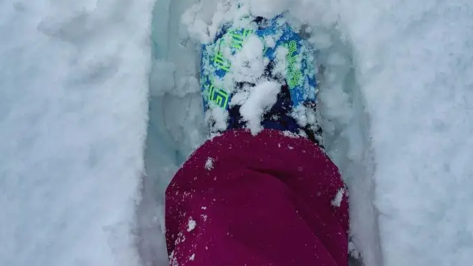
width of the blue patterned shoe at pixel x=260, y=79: 0.11 meters.
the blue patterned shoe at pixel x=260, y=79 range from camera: 0.76 meters.
